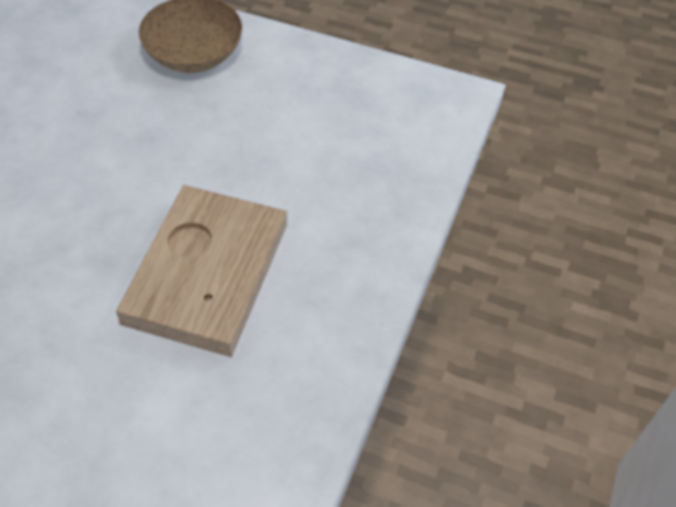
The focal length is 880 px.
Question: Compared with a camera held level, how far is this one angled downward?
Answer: 54°.

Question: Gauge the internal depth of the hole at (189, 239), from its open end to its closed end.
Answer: 0.9 centimetres.

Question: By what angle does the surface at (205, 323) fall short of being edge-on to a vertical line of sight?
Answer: 90°.

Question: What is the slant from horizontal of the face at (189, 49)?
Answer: 0°.

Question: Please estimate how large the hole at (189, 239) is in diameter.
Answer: 4.0 centimetres.

